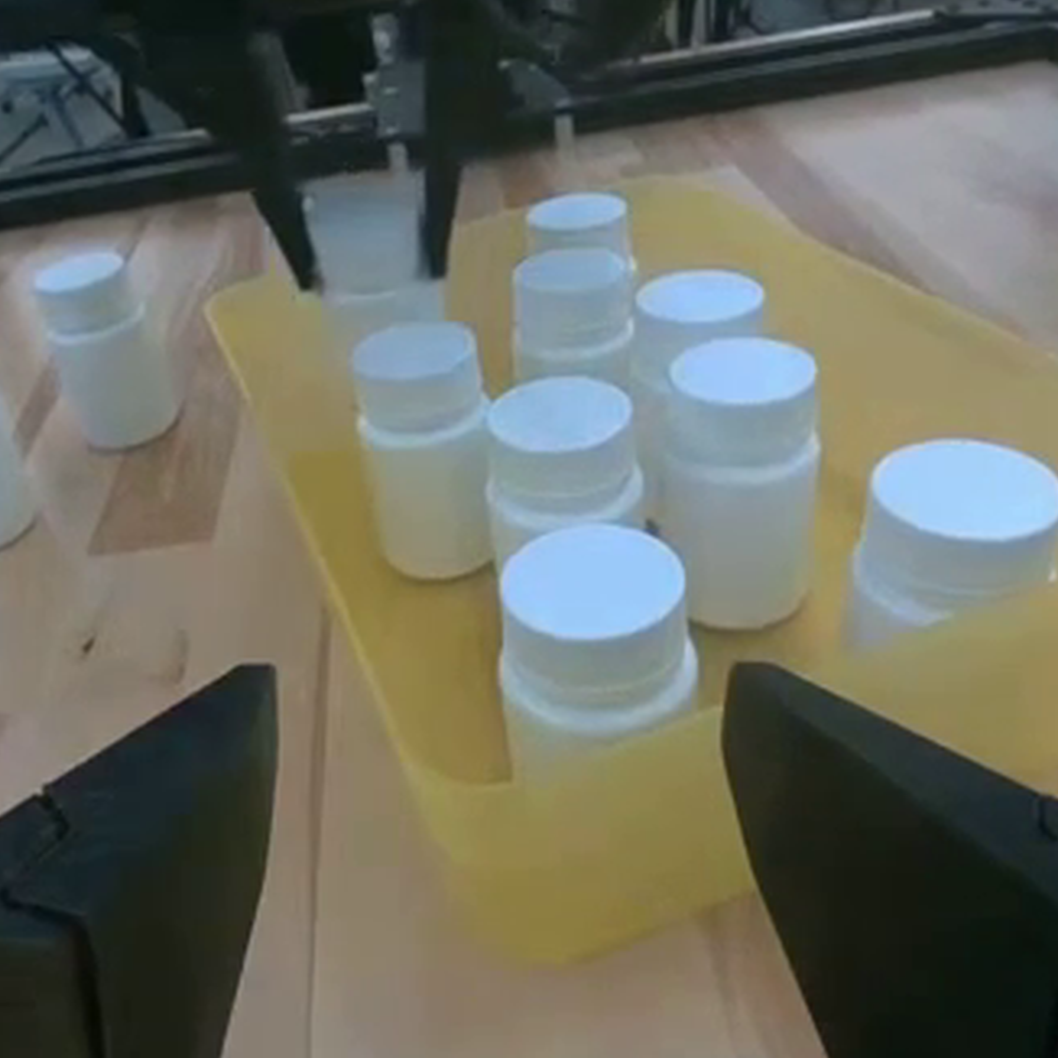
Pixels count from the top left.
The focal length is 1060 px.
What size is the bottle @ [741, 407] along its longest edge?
7.6 centimetres
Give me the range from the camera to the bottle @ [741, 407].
25.0 centimetres
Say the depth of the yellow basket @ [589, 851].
19.4 centimetres
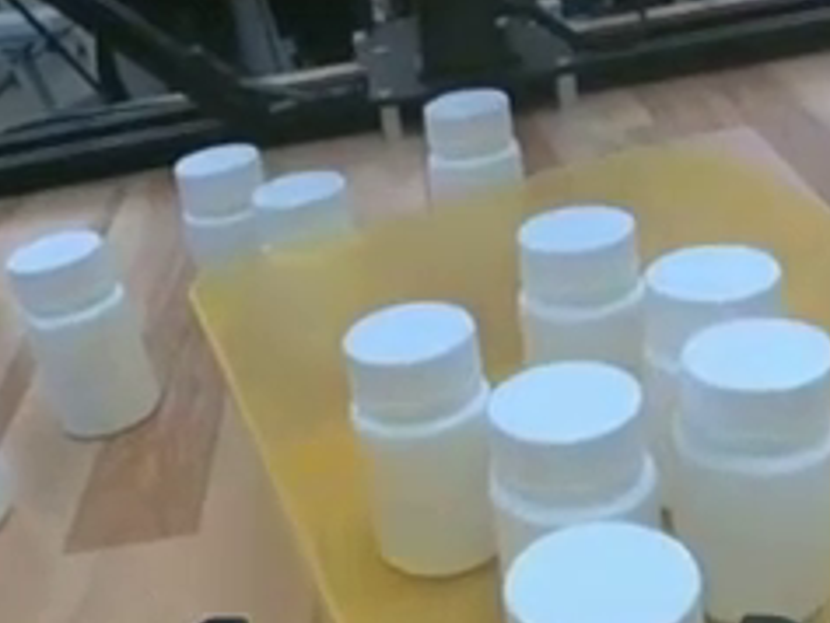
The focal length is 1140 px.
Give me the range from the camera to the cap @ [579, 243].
33.0 centimetres
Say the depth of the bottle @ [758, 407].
25.5 centimetres
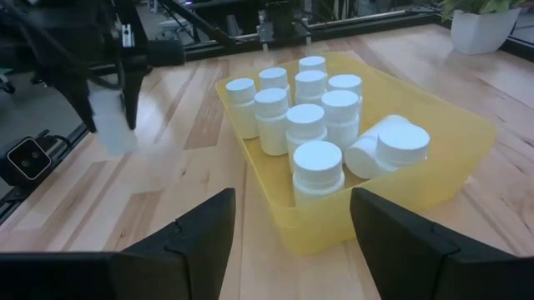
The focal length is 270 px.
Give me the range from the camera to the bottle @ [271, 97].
29.0 centimetres
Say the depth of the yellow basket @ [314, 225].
19.1 centimetres
